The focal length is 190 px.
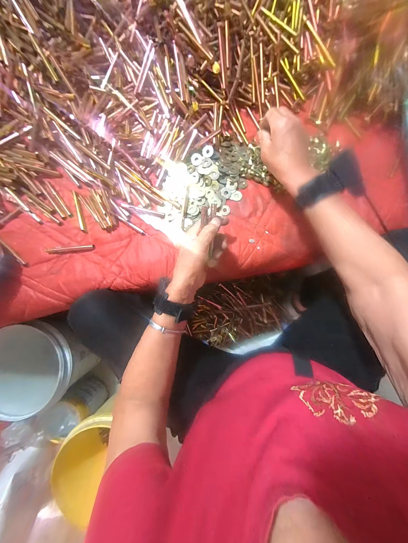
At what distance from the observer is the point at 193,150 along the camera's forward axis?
15.34 inches

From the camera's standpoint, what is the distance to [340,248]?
0.277 metres

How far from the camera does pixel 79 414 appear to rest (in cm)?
66.0

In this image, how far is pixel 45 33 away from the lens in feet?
1.225

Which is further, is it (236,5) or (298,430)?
(236,5)

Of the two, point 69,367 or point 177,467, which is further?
point 69,367

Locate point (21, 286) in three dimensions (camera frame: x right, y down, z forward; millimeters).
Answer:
(-361, 30, 371)

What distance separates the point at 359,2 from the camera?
332mm

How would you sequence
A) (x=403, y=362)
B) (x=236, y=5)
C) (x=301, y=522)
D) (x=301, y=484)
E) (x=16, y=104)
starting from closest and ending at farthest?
(x=301, y=522)
(x=301, y=484)
(x=403, y=362)
(x=236, y=5)
(x=16, y=104)

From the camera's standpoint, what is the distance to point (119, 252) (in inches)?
14.96

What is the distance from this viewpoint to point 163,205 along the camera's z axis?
393mm

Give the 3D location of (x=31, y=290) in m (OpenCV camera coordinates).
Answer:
(-0.346, 0.039, 0.376)

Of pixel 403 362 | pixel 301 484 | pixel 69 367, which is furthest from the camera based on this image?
pixel 69 367

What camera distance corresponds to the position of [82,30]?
397 millimetres

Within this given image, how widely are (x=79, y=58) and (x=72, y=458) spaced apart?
3.282 ft

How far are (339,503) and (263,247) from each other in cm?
32.9

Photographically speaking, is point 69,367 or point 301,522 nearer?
point 301,522

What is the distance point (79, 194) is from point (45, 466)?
0.918 meters

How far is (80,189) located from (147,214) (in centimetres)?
15.5

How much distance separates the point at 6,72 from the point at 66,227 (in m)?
0.312

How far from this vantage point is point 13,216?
39.3 centimetres

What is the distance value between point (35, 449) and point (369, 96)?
1.314 m

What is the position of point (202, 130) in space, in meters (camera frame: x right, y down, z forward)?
(-0.002, -0.296, 0.394)
